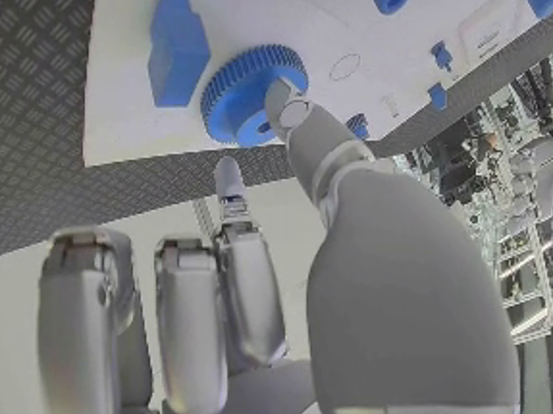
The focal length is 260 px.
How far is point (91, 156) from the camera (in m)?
0.12
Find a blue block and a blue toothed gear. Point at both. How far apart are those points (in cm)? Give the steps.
Blue block: at (180, 52), depth ≈ 6.4 cm
Blue toothed gear: at (236, 97), depth ≈ 12.1 cm
Difference across the image ≈ 1.0 cm
Depth difference = 12.1 - 6.4 = 5.7 cm
Total distance = sqrt(difference across the image^2 + depth difference^2) = sqrt(1.0^2 + 5.7^2) = 5.8 cm
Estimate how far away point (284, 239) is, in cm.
125.4
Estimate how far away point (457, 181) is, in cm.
175.7
